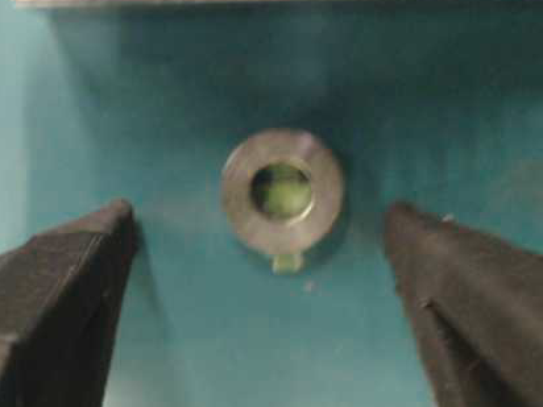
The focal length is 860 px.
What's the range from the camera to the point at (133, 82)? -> It's about 16.1 cm away.
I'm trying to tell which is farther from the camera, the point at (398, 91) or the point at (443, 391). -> The point at (398, 91) is further.
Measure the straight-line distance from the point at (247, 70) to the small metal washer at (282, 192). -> My estimate is 2.4 cm.
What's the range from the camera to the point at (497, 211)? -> Somewhere near 16.8 cm.
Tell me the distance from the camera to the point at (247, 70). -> About 16.2 cm.
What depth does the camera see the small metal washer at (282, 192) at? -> The depth is 16.4 cm.
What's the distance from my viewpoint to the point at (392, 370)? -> Around 17.1 cm.
